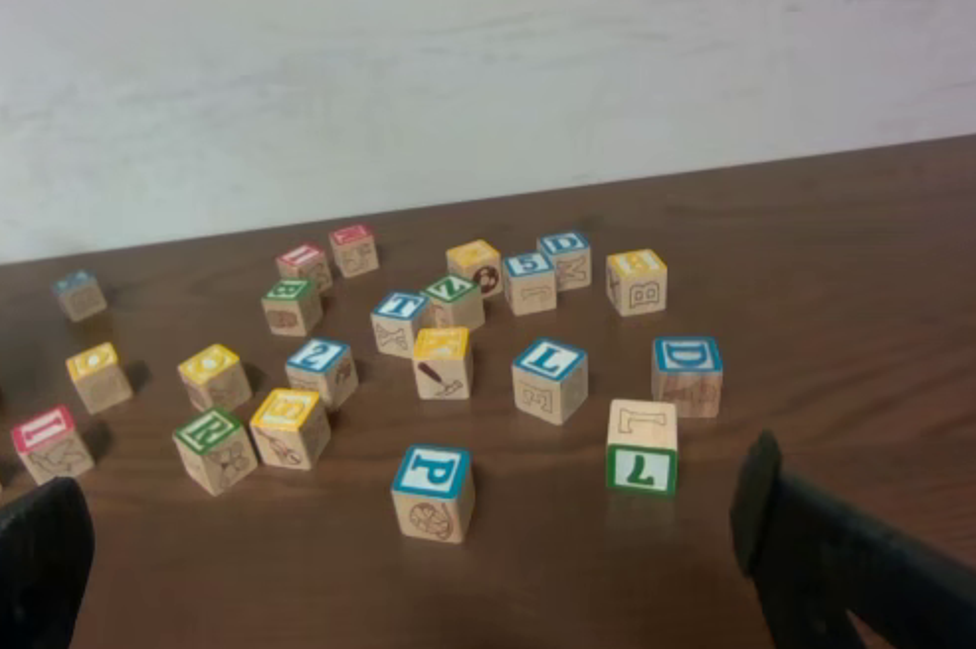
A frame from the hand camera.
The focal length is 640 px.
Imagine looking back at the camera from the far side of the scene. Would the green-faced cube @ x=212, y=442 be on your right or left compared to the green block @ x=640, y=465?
right

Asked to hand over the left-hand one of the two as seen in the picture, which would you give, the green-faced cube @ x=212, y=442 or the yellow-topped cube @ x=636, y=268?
the green-faced cube

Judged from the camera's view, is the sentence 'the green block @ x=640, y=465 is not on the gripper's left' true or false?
true

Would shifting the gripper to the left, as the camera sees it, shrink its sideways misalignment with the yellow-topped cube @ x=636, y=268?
no

